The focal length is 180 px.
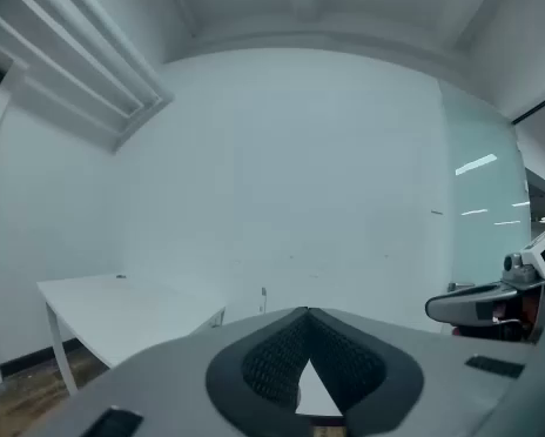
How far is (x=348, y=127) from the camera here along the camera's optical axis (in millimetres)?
885

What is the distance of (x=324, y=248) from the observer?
83.7cm

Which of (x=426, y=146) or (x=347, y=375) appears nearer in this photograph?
(x=347, y=375)

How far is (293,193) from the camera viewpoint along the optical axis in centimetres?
90.3

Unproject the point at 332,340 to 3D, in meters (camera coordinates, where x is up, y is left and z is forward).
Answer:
(-0.061, -0.028, 0.074)

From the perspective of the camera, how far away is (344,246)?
0.82m

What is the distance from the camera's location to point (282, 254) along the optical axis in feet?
2.88

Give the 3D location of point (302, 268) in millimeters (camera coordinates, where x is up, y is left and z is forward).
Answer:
(-248, -143, 848)

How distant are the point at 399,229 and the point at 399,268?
0.677 feet

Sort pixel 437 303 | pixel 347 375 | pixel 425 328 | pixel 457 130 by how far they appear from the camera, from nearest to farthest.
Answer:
pixel 347 375 < pixel 437 303 < pixel 425 328 < pixel 457 130

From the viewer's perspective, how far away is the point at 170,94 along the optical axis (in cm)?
117.1

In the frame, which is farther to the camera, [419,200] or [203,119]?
[203,119]

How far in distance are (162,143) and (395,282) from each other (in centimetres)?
168.2

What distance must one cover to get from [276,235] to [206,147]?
0.69 meters

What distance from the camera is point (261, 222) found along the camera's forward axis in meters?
0.92

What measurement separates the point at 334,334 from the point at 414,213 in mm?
994

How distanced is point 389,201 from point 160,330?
123.5 cm

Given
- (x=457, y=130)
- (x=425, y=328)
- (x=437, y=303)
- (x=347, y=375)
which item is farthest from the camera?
(x=457, y=130)

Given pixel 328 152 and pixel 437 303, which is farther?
pixel 328 152

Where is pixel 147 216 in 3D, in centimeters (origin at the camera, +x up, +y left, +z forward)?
(1.4, 81.9, 108.6)

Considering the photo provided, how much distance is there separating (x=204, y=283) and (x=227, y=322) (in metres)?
0.24

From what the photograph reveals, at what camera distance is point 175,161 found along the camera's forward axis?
1.09 meters

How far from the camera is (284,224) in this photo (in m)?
0.89
